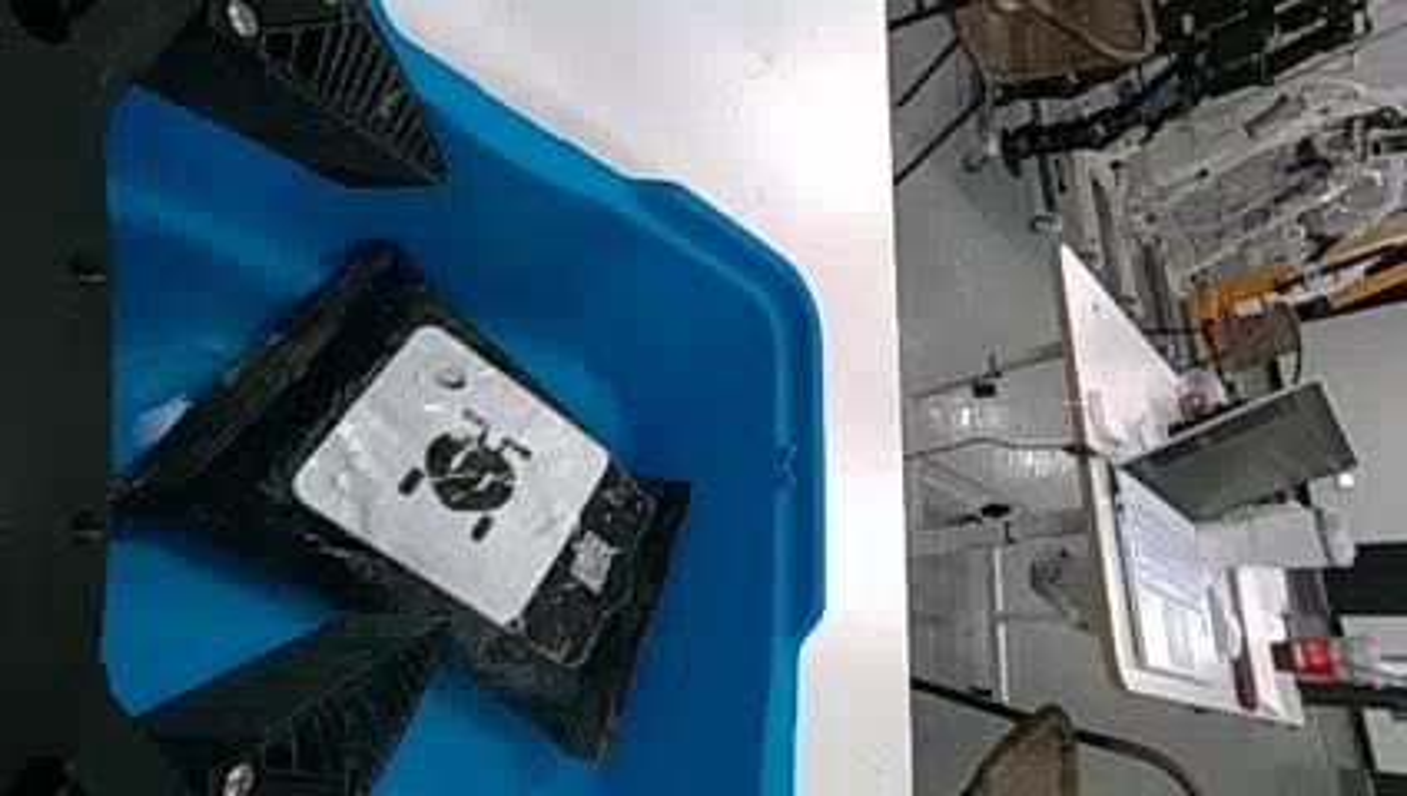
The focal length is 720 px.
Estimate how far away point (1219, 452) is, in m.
0.923
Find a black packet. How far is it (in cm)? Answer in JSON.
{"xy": [373, 456], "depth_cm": 17.6}
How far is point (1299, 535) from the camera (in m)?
1.104
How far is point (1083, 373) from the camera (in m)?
0.941
